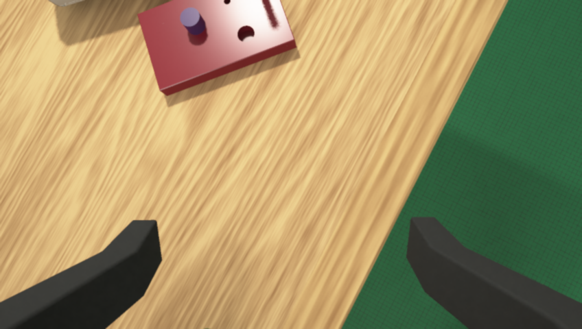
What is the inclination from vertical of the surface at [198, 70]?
89 deg
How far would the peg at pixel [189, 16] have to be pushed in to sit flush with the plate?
12mm
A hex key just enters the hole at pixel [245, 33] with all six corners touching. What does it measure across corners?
12mm
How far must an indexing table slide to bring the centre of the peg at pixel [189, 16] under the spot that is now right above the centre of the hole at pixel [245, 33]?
36mm
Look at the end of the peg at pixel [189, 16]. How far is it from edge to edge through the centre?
14mm
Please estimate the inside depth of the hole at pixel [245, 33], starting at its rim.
7mm
